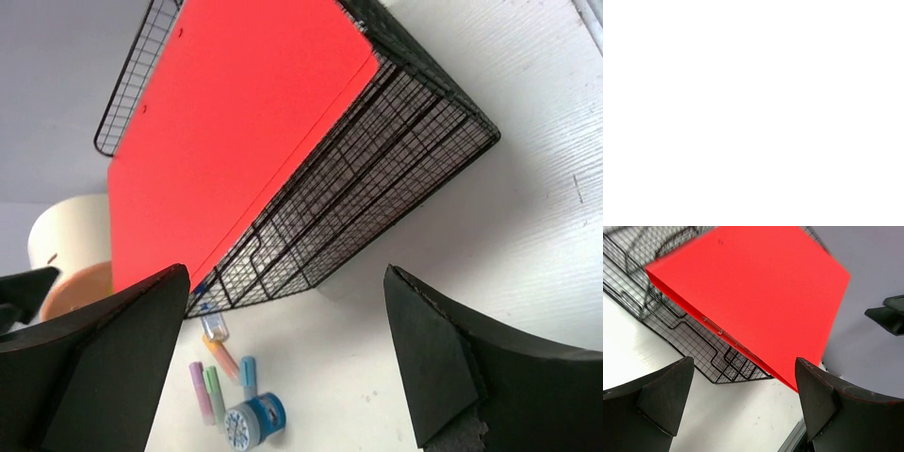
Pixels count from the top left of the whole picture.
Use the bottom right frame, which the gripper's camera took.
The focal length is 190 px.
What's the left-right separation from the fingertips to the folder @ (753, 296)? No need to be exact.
right by 1 centimetre

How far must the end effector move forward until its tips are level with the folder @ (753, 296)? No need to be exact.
12 centimetres

